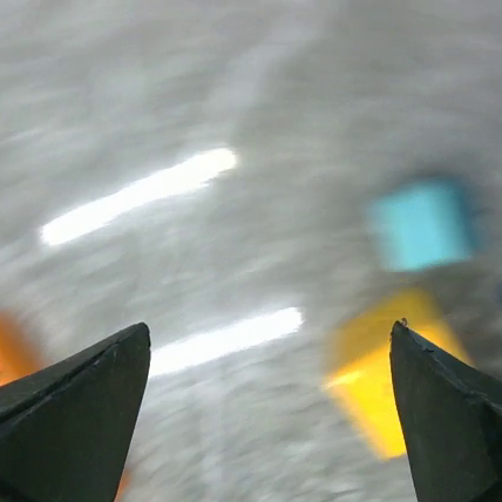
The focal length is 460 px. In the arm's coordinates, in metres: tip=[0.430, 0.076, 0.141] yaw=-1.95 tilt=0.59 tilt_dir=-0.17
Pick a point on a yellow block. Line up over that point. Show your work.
Yellow block: pixel (359, 384)
Spot straight below the gripper: (306, 247)
Gap right in the picture ≈ 0.033 m
Gap up in the picture ≈ -0.055 m
Picture right, in the arm's axes = (cos(yaw), sin(yaw)) = (cos(-1.95), sin(-1.95)) = (-0.370, -0.929)
Picture up, in the arm's axes = (-sin(yaw), cos(yaw)) = (0.929, -0.370)
Move = gap right × picture right + gap up × picture up = 0.033 × (-0.370, -0.929) + (-0.055) × (0.929, -0.370) = (-0.063, -0.010) m
Target = tip + move = (0.430, 0.076) + (-0.063, -0.010) = (0.367, 0.066) m
Distance to move = √((-0.063)² + (-0.010)²) = 0.064 m
Lined up to begin with (within 0.02 m)? 0.064 ≥ 0.02, so no
